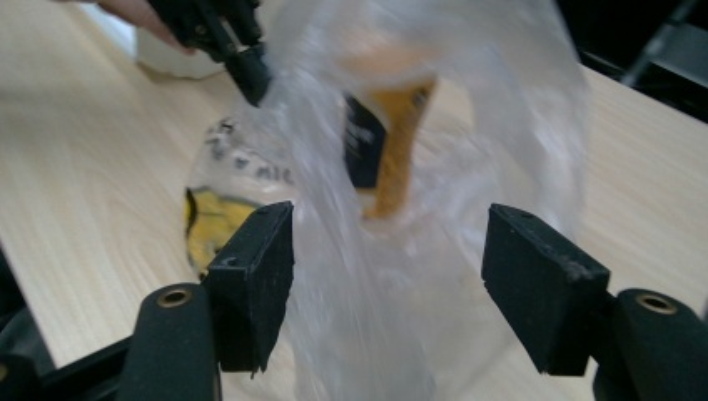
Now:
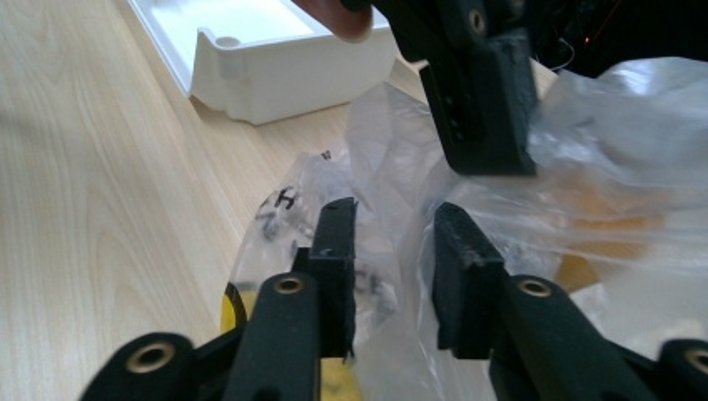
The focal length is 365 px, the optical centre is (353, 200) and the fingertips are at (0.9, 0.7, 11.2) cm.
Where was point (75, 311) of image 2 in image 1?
[80, 220]
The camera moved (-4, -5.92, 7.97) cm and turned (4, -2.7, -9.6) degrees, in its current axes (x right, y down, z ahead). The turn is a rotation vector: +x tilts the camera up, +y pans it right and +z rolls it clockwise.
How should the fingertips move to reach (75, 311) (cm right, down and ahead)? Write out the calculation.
In image 1: (80, 220)
Lens distortion: small
With the camera's turn undone = (80, 220) rotated by (-4, 2.7, 9.6) degrees = (104, 201)
Parallax in y = 201 − 311 = -110 px
Pixels from centre = 201 − 200 = 1 px
Depth = (focal length × move down − pixels from centre × move ahead) / parallax = (365 × (-5.92) − 1 × 7.97) / (-110) = (-2160.8 − 7.97) / (-110) = -2168.77 / (-110) = 19.7 cm
Right of the camera ≈ -15.2 cm
Down from the camera ≈ 6.1 cm
From the fingertips = (right, down, depth) − fingertips = (-15.2, 6.1, 19.7) − (0.9, 0.7, 11.2) = (-16.1, 5.4, 8.5) cm
Would the fingertips close on that exact spot? no
